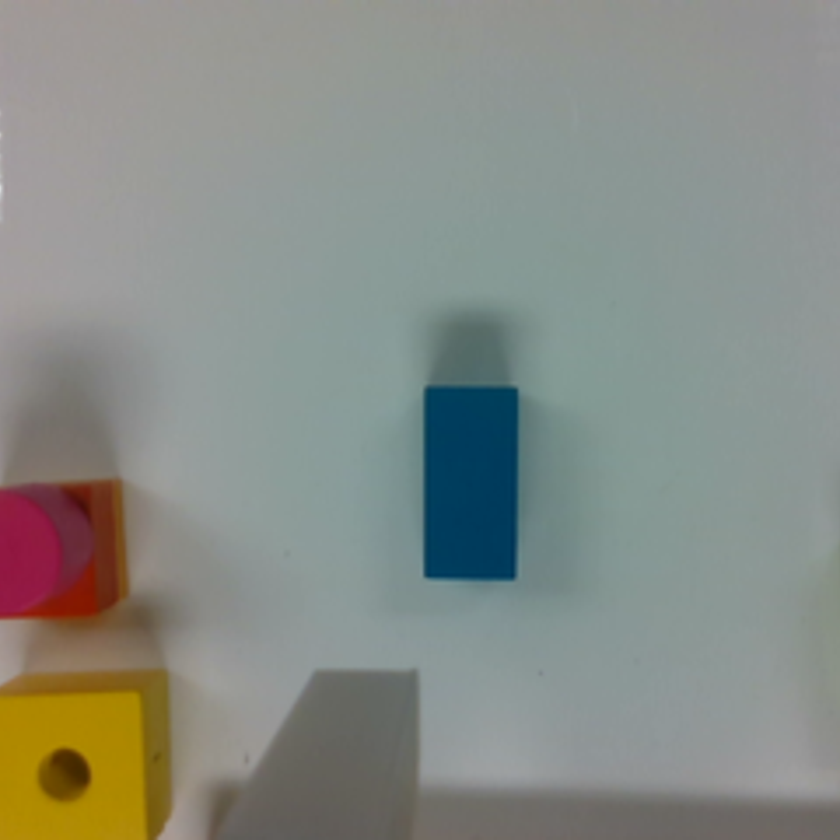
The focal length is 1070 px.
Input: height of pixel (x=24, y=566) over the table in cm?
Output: approximately 5.4cm
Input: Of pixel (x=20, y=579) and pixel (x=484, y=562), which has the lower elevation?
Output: pixel (x=484, y=562)
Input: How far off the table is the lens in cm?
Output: approximately 35.5cm
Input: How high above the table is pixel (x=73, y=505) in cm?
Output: approximately 3.6cm
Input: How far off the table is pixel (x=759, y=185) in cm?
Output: approximately 0.0cm
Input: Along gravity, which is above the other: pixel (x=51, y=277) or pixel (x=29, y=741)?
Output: pixel (x=29, y=741)
